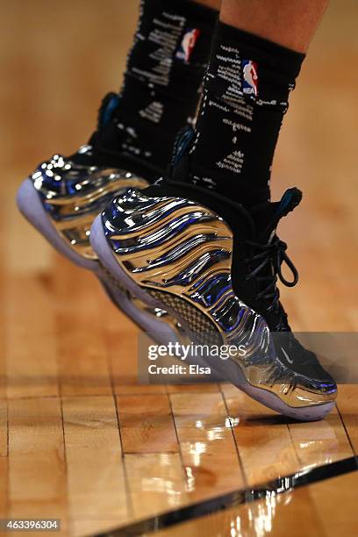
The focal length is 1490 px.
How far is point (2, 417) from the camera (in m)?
1.68
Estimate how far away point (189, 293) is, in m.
1.62
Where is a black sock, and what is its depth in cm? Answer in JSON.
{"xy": [242, 114], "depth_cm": 160.6}
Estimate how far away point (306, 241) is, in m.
2.29
